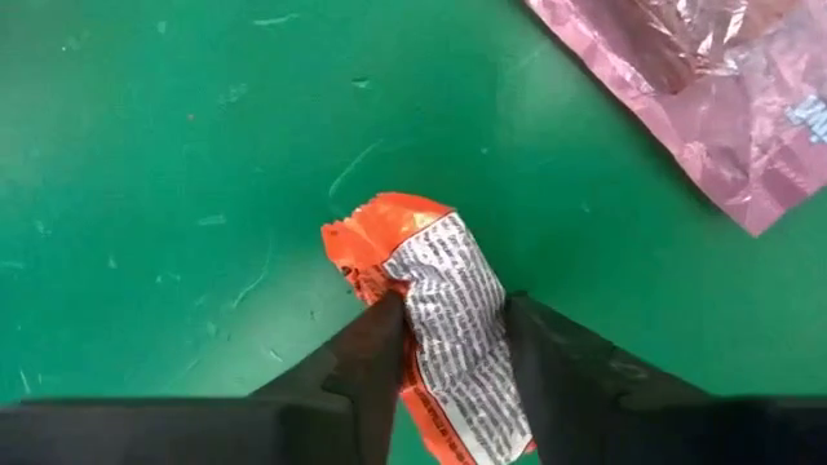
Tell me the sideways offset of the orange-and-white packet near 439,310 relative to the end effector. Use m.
0.005 m left
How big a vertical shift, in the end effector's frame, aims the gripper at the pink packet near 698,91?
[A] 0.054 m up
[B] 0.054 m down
A
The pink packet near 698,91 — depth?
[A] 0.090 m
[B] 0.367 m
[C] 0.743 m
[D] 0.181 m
A
